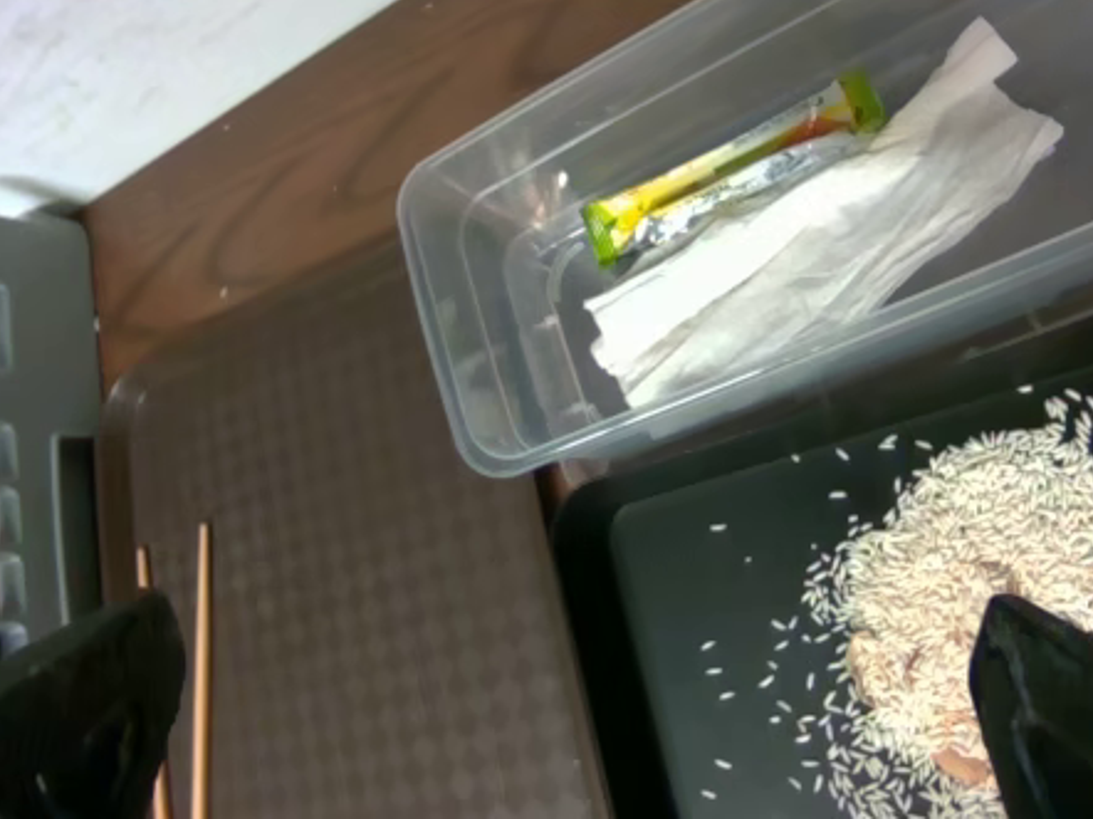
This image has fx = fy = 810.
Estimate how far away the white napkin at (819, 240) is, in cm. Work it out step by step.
Actual span ≈ 19.4 cm
Opposite edges: (621, 384), (1011, 102)
Span in the image = √((1011 − 621)² + (384 − 102)²) = 481 px
Depth = focal length × actual span / span in the image = 810 × 19.4 / 481 = 32.7 cm
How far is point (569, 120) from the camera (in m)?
0.342
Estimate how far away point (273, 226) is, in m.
0.494
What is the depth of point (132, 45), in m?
0.464
